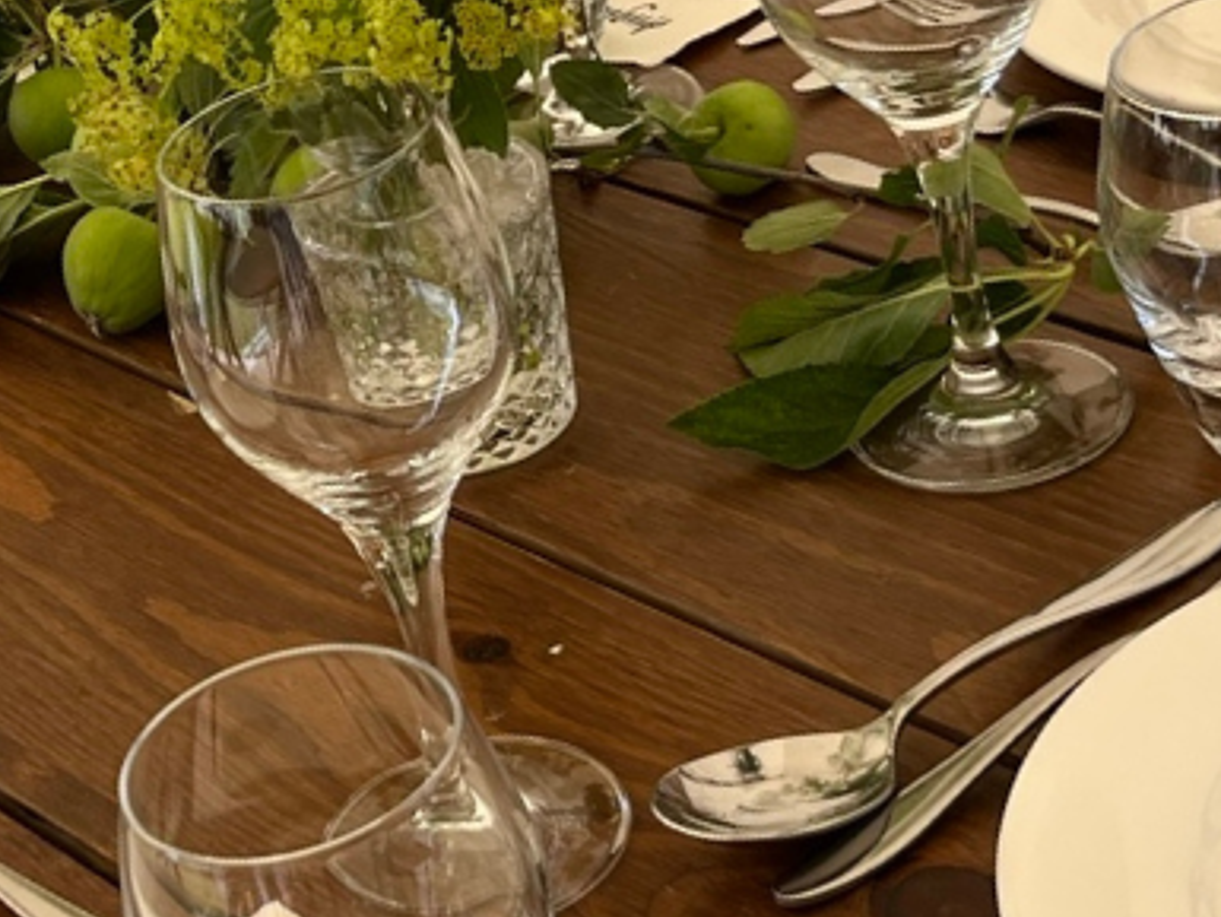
object width the drinking glass @ (359,356) ... 7.0 cm
length (the drinking glass @ (359,356)) ... 19.0 cm
